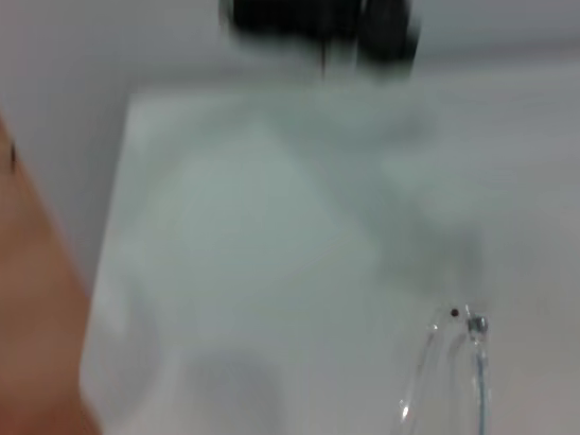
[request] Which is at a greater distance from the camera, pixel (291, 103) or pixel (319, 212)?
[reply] pixel (291, 103)
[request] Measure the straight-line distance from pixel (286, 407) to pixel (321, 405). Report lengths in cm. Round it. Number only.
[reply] 2
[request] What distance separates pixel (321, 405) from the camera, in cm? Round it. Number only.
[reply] 40
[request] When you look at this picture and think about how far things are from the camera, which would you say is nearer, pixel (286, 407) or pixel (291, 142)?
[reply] pixel (286, 407)
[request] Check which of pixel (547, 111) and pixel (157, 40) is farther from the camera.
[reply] pixel (157, 40)
